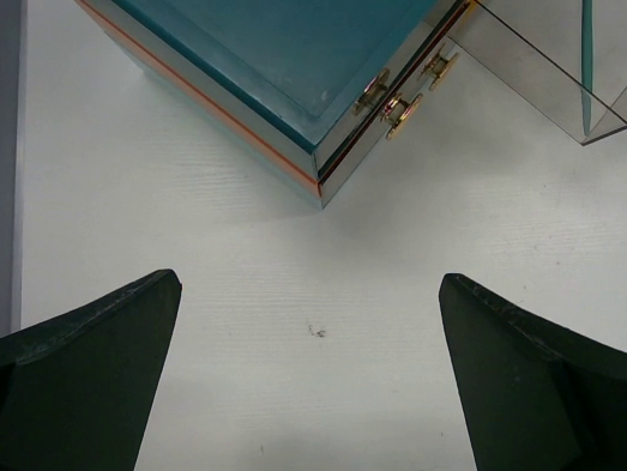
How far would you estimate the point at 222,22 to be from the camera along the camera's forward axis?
0.218m

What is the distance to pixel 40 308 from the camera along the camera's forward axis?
45.1 cm

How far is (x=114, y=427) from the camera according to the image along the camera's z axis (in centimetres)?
10.8

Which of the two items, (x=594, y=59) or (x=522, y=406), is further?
(x=594, y=59)

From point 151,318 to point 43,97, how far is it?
43.8 centimetres

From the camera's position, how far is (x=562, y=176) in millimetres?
438

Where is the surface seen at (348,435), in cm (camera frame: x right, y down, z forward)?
(3.2, 18.2, 42.6)

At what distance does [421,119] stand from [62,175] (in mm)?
354

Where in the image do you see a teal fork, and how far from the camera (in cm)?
[589, 5], 45.0 cm

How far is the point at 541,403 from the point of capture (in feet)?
0.266

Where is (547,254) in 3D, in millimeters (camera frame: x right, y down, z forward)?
(220, 18, 432)

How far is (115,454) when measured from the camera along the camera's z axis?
0.358ft

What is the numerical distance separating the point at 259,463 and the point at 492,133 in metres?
0.377

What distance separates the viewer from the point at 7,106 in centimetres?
46.9

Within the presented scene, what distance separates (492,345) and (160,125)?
1.396 feet

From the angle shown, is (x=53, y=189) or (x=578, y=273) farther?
(x=53, y=189)

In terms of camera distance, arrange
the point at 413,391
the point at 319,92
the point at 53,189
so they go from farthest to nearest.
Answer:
the point at 53,189 > the point at 413,391 > the point at 319,92

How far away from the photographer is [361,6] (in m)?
0.217
